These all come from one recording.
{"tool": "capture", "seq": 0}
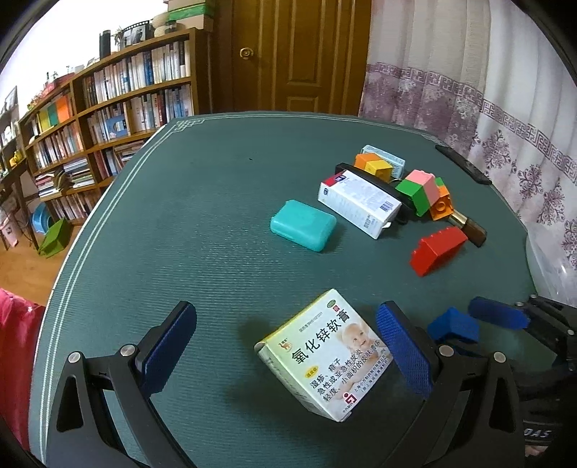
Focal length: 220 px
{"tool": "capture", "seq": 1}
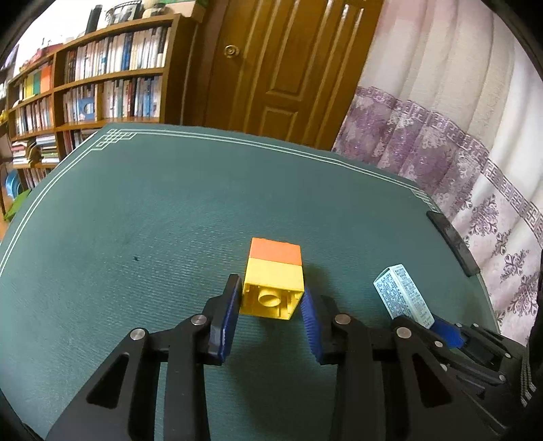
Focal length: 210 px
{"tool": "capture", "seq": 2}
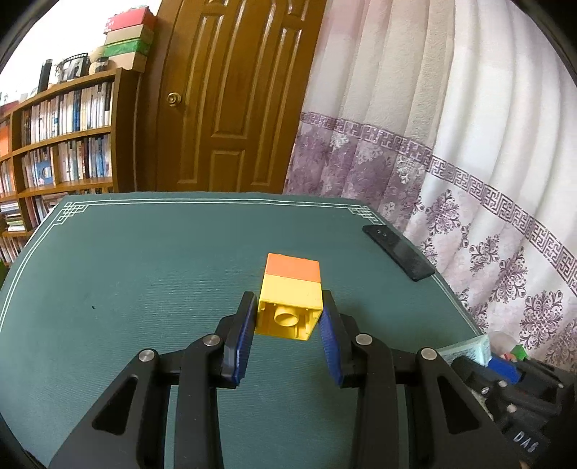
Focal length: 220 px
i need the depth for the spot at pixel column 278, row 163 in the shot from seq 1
0.304m
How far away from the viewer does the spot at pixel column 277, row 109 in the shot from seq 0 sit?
1.107m
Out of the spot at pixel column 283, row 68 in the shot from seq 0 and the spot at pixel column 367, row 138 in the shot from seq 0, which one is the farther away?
the spot at pixel column 283, row 68 in the shot from seq 0
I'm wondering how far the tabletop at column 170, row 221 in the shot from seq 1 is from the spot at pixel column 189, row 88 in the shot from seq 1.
1.024m
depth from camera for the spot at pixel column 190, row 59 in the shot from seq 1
0.738m
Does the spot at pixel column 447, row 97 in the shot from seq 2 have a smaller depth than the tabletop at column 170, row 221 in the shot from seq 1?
nope
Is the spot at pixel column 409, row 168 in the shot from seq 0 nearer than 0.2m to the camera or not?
nope
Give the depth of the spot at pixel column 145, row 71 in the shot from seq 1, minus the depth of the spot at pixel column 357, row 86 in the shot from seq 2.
0.094m
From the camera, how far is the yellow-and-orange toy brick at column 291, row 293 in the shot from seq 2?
0.109m
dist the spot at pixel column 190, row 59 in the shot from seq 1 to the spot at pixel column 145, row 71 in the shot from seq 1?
0.258m
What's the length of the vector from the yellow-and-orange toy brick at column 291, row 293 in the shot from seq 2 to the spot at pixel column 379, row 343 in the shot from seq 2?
0.050m
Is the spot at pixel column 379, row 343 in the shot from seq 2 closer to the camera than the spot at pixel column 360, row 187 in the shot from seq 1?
yep
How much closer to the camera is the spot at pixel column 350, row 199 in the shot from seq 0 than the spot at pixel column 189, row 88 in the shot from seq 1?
0.645m
